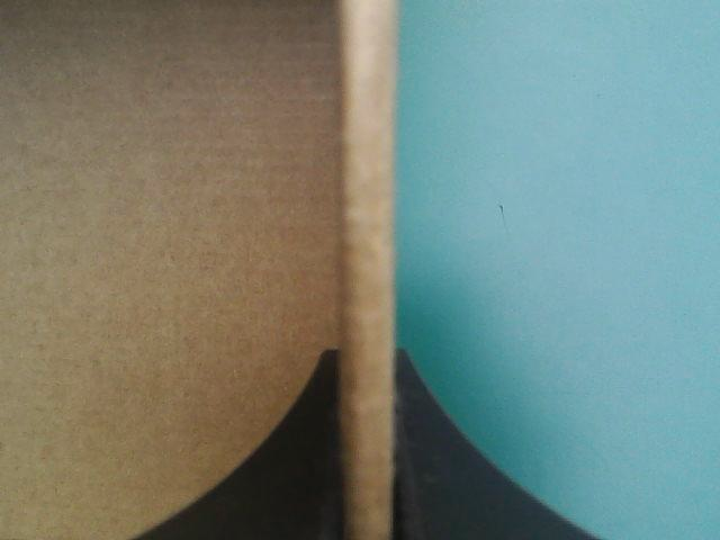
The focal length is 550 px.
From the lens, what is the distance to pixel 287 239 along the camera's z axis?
147 mm

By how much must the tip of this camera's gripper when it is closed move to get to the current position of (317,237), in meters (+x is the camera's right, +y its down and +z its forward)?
(-0.012, -0.034, 0.025)

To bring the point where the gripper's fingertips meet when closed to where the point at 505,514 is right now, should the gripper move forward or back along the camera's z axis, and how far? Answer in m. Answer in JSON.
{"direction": "back", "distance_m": 0.058}

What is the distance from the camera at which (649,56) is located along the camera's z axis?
33.0cm

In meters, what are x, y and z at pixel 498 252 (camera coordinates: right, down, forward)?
(0.081, 0.005, 0.323)

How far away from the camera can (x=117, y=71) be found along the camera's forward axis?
0.142 metres

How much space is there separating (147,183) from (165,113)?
0.019 metres

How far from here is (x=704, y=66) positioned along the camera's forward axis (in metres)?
0.320

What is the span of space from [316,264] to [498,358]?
0.193m

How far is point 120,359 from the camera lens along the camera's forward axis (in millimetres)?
150

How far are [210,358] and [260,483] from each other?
0.084m

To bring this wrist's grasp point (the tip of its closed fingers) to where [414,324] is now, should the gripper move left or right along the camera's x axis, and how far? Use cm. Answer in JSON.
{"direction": "right", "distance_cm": 3.1}

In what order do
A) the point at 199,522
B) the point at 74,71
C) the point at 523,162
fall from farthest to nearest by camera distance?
the point at 523,162 > the point at 74,71 > the point at 199,522

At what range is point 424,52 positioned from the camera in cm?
36.8

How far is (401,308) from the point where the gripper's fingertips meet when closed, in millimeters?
208

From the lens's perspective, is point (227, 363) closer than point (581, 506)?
Yes

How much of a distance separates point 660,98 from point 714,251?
93mm

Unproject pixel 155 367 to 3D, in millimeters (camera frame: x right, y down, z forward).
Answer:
(-54, 33, 150)

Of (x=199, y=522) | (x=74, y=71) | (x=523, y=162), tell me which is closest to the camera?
(x=199, y=522)

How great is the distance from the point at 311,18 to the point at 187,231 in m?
0.063

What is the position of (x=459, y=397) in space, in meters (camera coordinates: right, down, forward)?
(0.056, 0.085, 0.309)

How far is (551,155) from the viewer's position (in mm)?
330

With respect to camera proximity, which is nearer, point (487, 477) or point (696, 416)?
point (487, 477)

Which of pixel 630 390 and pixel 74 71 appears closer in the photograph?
pixel 74 71

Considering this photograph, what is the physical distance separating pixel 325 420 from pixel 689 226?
283 mm

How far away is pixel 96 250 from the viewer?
0.147 m

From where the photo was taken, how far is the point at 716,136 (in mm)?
309
